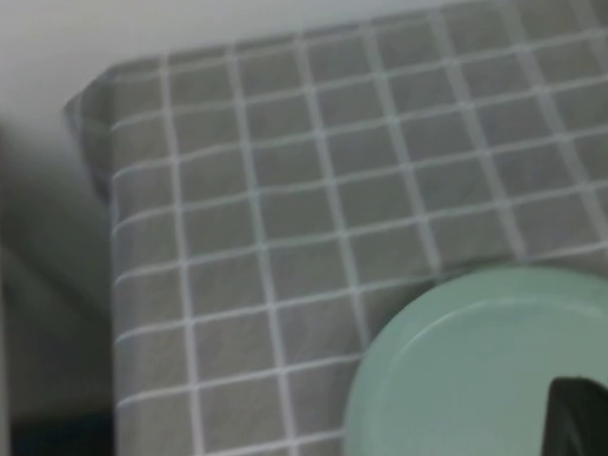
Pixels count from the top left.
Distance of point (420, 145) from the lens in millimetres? ~481 millimetres
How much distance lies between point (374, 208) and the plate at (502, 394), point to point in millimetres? ~143 millimetres
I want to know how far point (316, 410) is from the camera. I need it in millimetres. ~391 millimetres
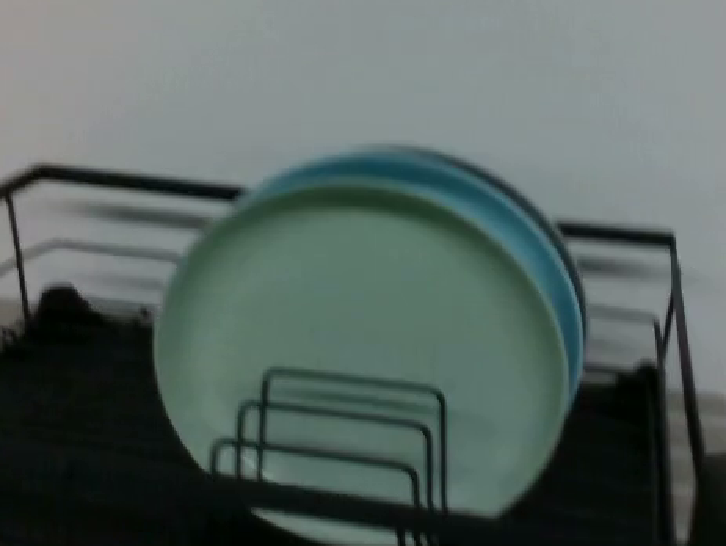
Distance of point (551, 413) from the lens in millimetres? ~406 millimetres
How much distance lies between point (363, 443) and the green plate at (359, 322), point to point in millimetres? ~59 millimetres
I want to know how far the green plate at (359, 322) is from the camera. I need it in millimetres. ~424 millimetres
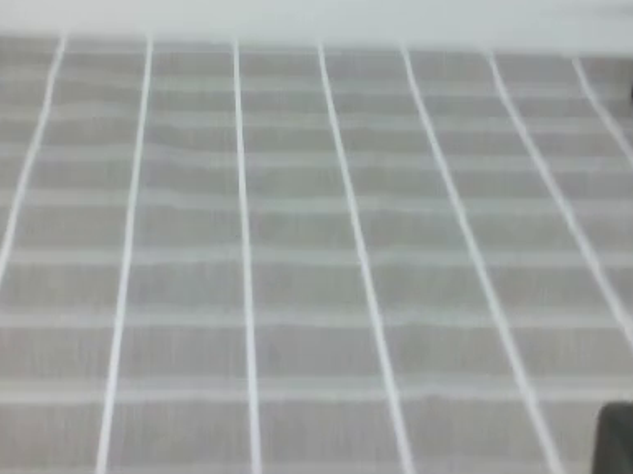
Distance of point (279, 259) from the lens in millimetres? ~416 millimetres
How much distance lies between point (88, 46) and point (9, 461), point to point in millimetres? ~318 millimetres
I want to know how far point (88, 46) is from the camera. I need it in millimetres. ~573 millimetres
